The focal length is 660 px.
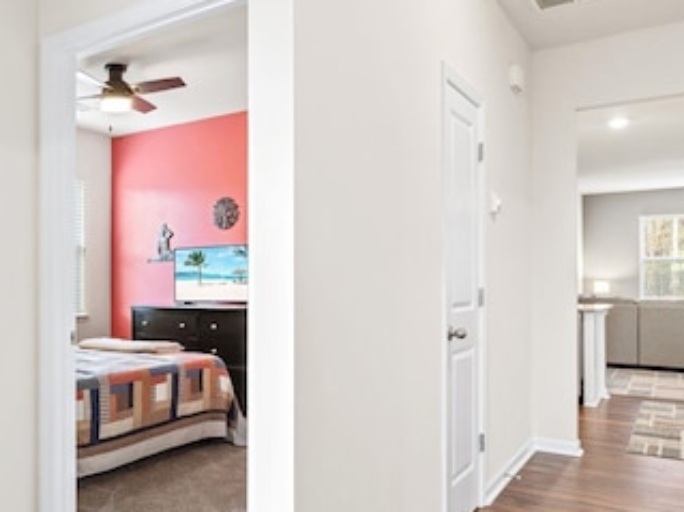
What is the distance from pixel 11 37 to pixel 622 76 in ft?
12.2

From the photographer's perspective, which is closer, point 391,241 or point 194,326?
point 391,241

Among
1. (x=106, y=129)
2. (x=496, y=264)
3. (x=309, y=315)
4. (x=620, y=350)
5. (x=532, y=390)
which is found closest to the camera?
(x=309, y=315)

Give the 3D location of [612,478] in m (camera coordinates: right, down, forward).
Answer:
(1.54, 1.32, 4.08)

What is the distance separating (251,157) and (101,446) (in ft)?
7.99

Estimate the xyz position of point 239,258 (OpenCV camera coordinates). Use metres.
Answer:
(-0.96, 0.03, 6.01)

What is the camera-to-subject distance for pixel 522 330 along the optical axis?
14.6 ft

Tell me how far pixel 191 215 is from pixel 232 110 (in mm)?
1068

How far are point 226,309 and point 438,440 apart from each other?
9.10 feet

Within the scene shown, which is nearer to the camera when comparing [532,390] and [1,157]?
[1,157]

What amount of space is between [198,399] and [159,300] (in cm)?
239

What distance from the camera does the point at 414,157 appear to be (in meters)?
2.67

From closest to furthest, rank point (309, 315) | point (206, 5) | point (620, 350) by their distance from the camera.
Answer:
1. point (309, 315)
2. point (206, 5)
3. point (620, 350)

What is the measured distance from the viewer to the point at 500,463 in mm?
3834

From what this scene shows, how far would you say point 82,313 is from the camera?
639 centimetres

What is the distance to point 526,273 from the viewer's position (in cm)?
462

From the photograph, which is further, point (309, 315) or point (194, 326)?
point (194, 326)

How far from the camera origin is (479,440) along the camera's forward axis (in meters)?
3.42

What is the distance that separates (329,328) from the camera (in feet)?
6.28

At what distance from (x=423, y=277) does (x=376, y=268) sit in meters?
0.50

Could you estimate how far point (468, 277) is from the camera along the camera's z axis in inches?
132

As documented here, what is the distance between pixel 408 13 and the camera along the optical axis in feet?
8.69

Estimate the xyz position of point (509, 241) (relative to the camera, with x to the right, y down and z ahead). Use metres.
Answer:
(0.94, -0.06, 4.15)
